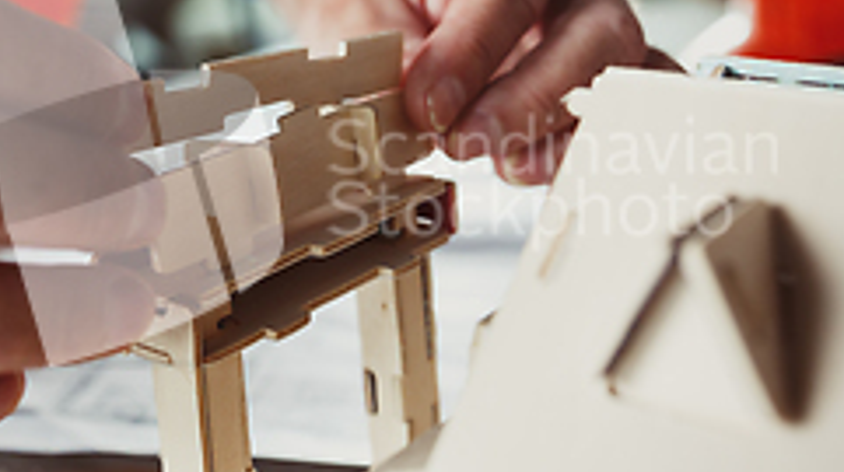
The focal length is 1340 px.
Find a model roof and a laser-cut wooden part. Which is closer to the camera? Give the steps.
Model roof: at (695, 358), depth: about 23.4 cm
Laser-cut wooden part: at (274, 85), depth: about 30.9 cm
Comparison: 23.4 < 30.9
Closer to the camera: model roof
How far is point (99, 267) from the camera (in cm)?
26.3
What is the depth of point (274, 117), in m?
0.310
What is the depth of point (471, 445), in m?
0.244
